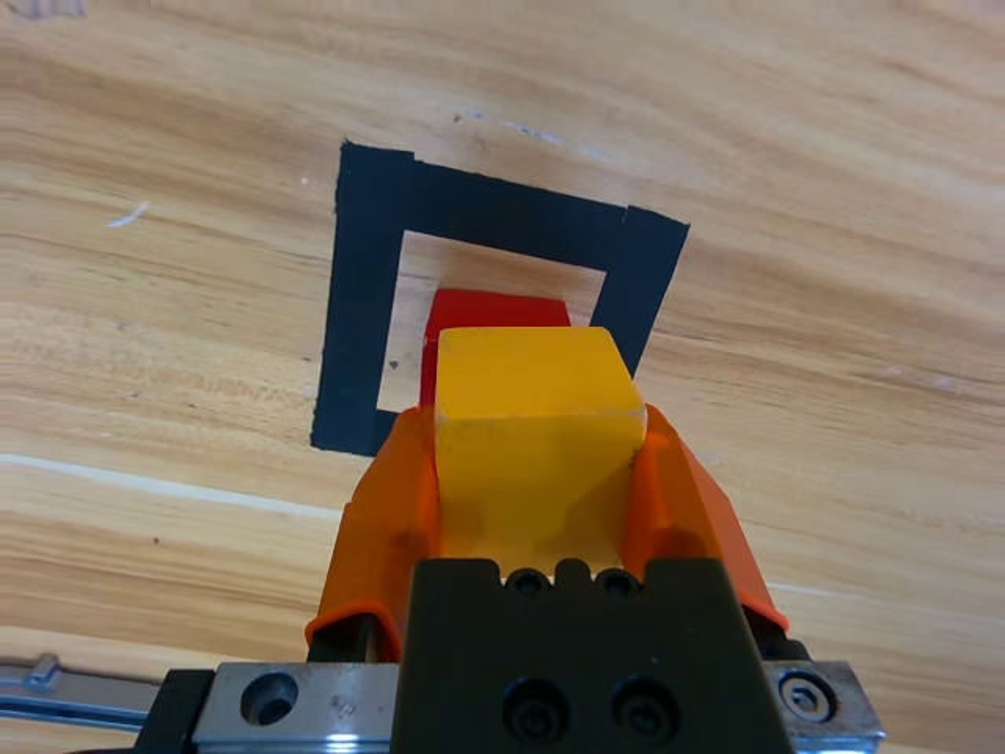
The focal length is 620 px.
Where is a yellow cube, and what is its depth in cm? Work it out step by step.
Position in the image: (539, 404)
Opposite edges: (435, 450), (638, 450)
Span in pixels = 638 - 435 = 203 px
True span ≈ 3.8 cm
Distance from the camera = focal length × true span / span in pixels = 620 × 3.8 / 203 = 11.6 cm
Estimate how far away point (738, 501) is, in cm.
23.1
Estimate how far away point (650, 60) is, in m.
0.161
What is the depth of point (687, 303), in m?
0.194
